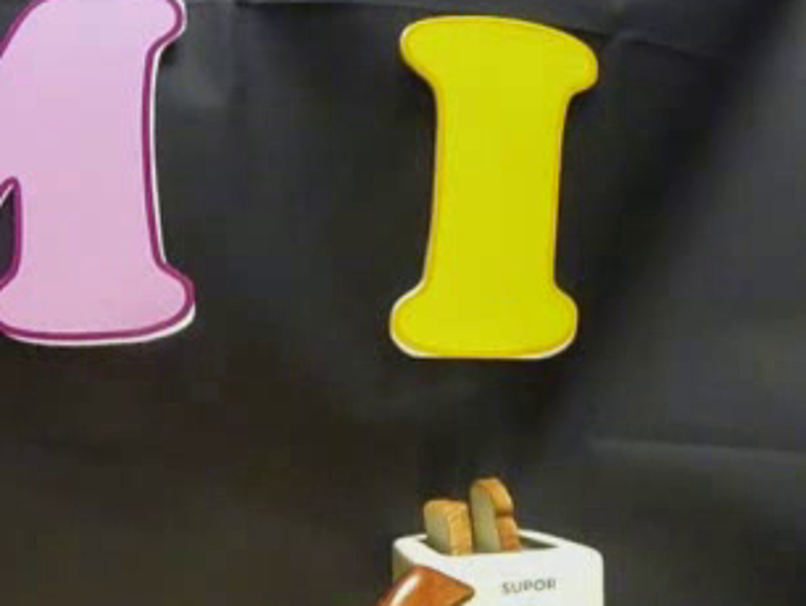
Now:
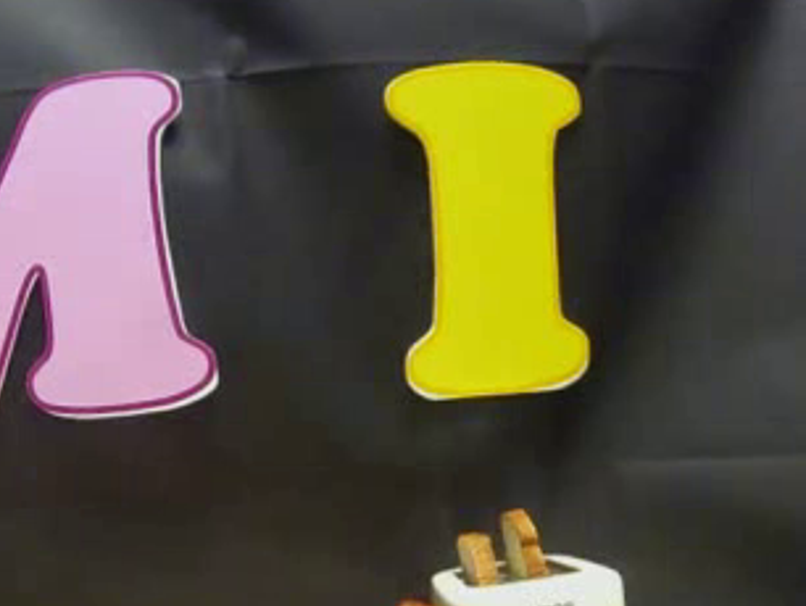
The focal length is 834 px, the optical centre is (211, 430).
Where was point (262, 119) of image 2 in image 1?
[267, 50]
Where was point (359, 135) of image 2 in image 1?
[368, 77]
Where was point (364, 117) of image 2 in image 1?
[375, 59]
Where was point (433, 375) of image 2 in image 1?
[417, 331]
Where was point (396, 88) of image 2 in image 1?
[412, 34]
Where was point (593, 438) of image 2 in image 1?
[571, 413]
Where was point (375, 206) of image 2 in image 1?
[374, 152]
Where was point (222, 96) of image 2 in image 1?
[228, 21]
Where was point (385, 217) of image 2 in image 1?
[384, 164]
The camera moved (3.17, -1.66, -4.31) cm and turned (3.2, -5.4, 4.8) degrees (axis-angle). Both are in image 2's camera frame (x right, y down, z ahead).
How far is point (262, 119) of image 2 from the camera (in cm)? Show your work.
Match in image 1: (267, 50)
Lens distortion: too large to triangulate
Estimated depth ≈ 64.4 cm
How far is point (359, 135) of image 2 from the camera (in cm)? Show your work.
Match in image 1: (368, 77)
Lens distortion: too large to triangulate
Estimated depth ≈ 63.5 cm
